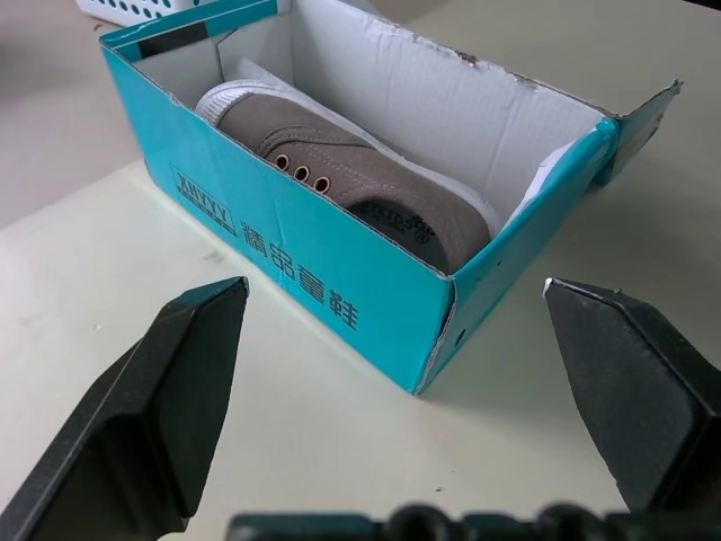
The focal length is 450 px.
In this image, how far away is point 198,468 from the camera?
7.2 cm

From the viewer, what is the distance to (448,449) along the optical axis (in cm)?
18.0

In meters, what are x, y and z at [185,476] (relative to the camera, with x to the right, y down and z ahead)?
(-0.027, 0.032, 0.068)

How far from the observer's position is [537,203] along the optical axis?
0.17 metres

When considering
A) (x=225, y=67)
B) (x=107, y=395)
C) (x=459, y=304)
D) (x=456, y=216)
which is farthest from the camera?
(x=225, y=67)

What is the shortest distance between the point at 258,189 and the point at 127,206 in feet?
0.40

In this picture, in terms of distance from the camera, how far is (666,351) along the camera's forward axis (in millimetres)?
66

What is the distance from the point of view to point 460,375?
20.2 cm

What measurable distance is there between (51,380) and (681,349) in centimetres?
22.2

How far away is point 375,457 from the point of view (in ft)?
0.58

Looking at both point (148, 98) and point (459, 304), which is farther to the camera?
point (148, 98)

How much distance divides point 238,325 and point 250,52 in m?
0.25

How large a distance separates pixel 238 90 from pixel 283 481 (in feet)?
0.66

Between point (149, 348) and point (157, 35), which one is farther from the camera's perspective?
point (157, 35)

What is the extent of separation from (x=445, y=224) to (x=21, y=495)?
171 mm

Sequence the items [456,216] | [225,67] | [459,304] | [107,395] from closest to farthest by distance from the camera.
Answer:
[107,395] → [459,304] → [456,216] → [225,67]

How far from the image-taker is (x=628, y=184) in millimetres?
299

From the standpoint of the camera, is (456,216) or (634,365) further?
(456,216)

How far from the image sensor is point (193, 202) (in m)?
0.24

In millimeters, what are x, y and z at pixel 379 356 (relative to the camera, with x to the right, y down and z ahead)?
(8, 37, 195)

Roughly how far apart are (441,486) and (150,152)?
0.734 ft

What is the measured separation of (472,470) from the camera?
0.17 meters

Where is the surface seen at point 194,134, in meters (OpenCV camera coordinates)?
(-0.074, -0.061, 0.195)
